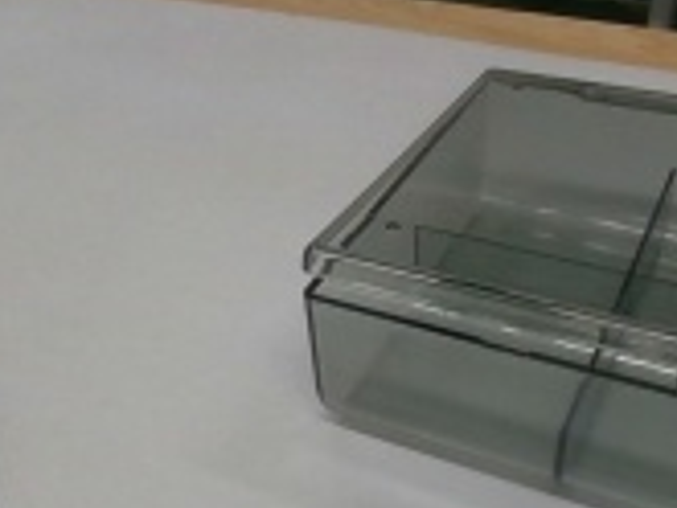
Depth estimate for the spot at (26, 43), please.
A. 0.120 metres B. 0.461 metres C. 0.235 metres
B
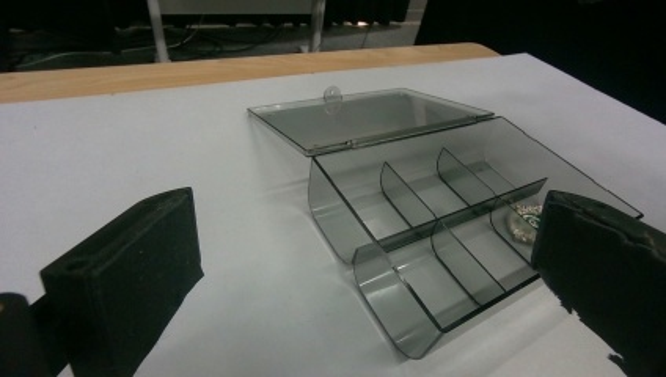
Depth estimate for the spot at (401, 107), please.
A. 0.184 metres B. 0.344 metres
B
